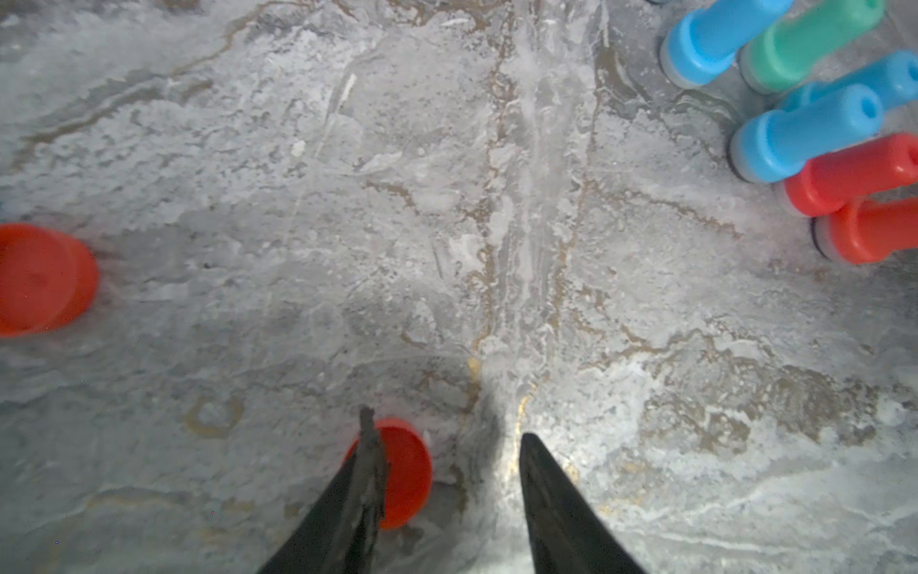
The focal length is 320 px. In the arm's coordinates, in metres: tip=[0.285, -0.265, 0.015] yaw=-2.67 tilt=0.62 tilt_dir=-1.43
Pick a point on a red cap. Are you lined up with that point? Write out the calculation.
Red cap: pixel (404, 471)
Spot straight below the gripper: (447, 443)
Offset right in the image ≈ -0.015 m
Offset up in the image ≈ -0.005 m
Image right, in the arm's axes = (cos(yaw), sin(yaw)) = (cos(-2.67), sin(-2.67)) = (-0.891, -0.454)
Image up, in the arm's axes = (-sin(yaw), cos(yaw)) = (0.454, -0.891)
Move = offset right * image right + offset up * image up = -0.015 * (-0.891, -0.454) + (-0.005) * (0.454, -0.891) = (0.011, 0.011) m
Goal = tip + move = (0.285, -0.265) + (0.011, 0.011) = (0.296, -0.254) m
Distance to move = sqrt(0.011^2 + 0.011^2) = 0.016 m
Lined up (within 0.02 m)? 0.016 < 0.02, so yes
